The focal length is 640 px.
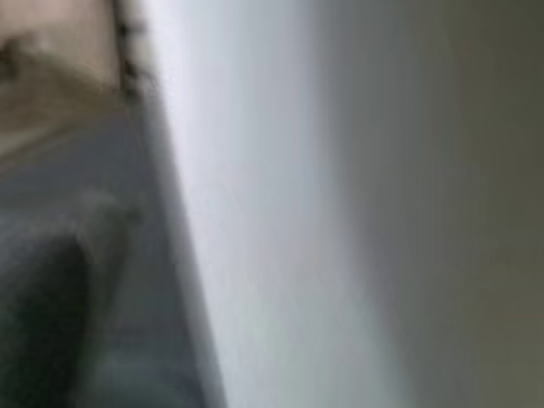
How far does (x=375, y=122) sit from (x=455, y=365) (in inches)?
0.86

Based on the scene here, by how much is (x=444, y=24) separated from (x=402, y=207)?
0.013 metres

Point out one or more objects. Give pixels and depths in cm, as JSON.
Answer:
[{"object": "white table leg", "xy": [400, 139], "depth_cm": 4.0}]

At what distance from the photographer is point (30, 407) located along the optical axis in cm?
7.1

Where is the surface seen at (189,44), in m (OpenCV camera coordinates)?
(-0.006, -0.011, 0.042)

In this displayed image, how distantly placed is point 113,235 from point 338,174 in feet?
0.162

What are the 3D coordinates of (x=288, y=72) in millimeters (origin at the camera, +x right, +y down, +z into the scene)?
(1, -8, 39)

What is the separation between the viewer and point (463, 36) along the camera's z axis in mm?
37

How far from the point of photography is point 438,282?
4.6 centimetres

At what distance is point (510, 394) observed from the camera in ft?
0.169

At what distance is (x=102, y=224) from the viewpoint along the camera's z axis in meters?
0.084

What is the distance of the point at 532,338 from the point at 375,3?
0.093ft

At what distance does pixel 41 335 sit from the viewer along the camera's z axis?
0.074 meters

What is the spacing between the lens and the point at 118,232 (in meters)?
0.084

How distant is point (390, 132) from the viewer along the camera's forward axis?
39 millimetres
